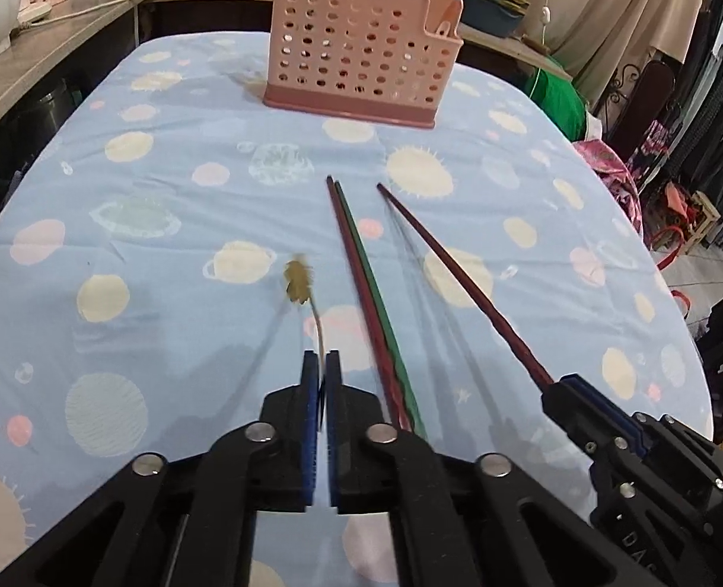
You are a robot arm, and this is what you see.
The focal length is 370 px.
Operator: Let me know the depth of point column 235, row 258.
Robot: Roughly 216 mm.
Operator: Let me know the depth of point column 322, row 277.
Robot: Roughly 225 mm.
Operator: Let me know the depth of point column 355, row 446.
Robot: Roughly 81 mm.
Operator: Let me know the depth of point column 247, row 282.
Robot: Roughly 209 mm.
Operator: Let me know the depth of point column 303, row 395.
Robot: Roughly 97 mm.
